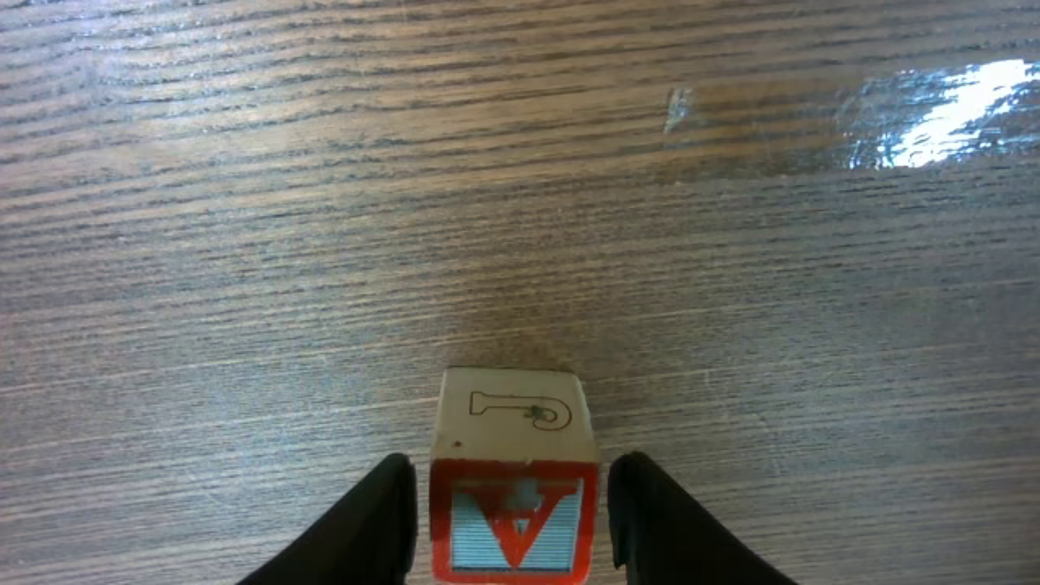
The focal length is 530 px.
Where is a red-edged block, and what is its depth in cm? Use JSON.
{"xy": [504, 543], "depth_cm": 9.2}
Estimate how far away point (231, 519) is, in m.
0.128
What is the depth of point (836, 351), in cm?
11.6
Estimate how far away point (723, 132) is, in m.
0.099
